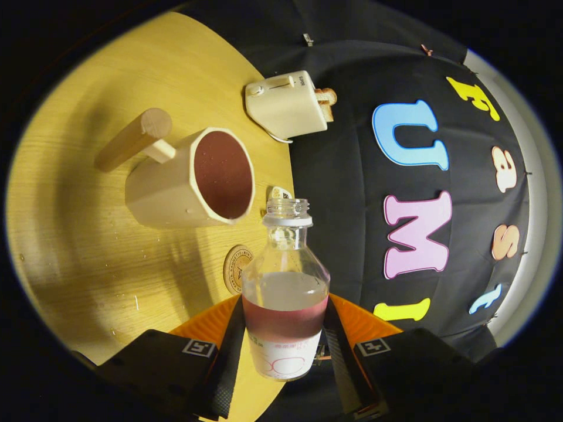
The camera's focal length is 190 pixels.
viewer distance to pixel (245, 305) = 11 cm.
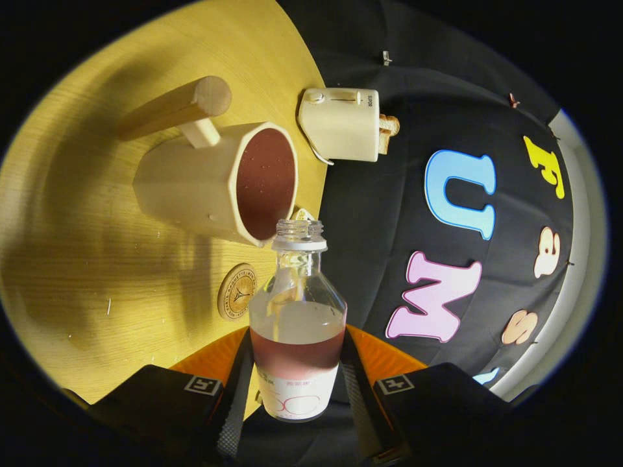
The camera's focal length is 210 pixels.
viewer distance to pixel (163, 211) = 10 cm.
